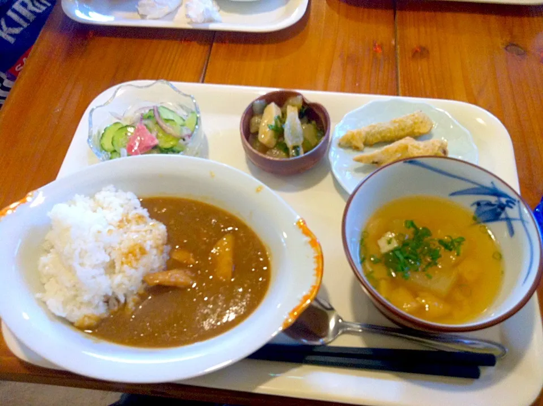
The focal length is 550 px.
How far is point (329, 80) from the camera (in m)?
0.632
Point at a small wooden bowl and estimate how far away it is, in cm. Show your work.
Pixel: (287, 162)
Endpoints: (242, 144), (328, 128)
Span in pixels = sqrt((328 - 242)**2 + (144 - 128)**2) = 87 px
True span ~ 8.3 cm
Depth = focal length * true span / span in pixels = 550 * 8.3 / 87 = 52.5 cm
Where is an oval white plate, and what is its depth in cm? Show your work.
Pixel: (384, 114)
Endpoints: (330, 148), (461, 125)
Span in pixels = sqrt((461 - 330)**2 + (148 - 125)**2) = 133 px
True span ~ 13.3 cm
Depth = focal length * true span / span in pixels = 550 * 13.3 / 133 = 55.0 cm
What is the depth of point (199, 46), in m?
0.668
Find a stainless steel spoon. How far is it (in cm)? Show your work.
Pixel: (335, 326)
Endpoints: (294, 323), (507, 350)
Span in pixels = sqrt((507 - 294)**2 + (350 - 323)**2) = 215 px
True span ~ 17.5 cm
Depth = focal length * true span / span in pixels = 550 * 17.5 / 215 = 44.8 cm
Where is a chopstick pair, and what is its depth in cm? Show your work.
Pixel: (382, 359)
Endpoints: (251, 354), (494, 364)
Span in pixels = sqrt((494 - 251)**2 + (364 - 354)**2) = 243 px
True span ~ 19.3 cm
Depth = focal length * true span / span in pixels = 550 * 19.3 / 243 = 43.7 cm
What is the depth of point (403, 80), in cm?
62.5
